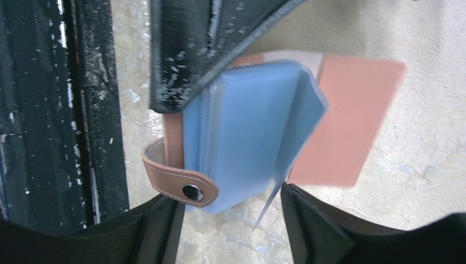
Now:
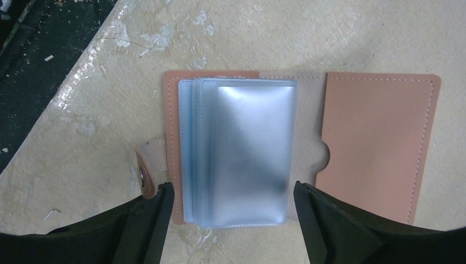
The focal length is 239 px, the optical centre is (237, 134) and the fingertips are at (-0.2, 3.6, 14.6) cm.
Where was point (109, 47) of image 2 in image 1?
[131, 107]
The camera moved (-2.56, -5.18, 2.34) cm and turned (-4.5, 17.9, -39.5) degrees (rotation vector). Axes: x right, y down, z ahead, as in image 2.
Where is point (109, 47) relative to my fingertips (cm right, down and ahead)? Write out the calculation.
In image 1: (131, 107)
Lens distortion: small
Corrected for the turn = (131, 107) rotated by (4.5, -17.9, 39.5) degrees = (88, -22)
Shift in y = -22 - 47 = -69 px
Pixels from centre = -22 - 134 = -156 px
Depth = (focal length · move down - pixels from centre · move ahead) / shift = (239 · (-5.18) - (-156) · 2.34) / (-69) = (-1238.02 - (-365.04)) / (-69) = -872.98 / (-69) = 12.7 cm
Right of the camera = (x - centre x) · depth / focal length = (109 - 237) · 12.7 / 239 = -6.8 cm
Down from the camera = (y - centre y) · depth / focal length = (47 - 134) · 12.7 / 239 = -4.6 cm
Offset = (right, down, depth) - fingertips = (-6.8, -4.6, 12.7) - (-0.2, 3.6, 14.6) = (-6.6, -8.2, -1.9) cm
Between the fingers? no
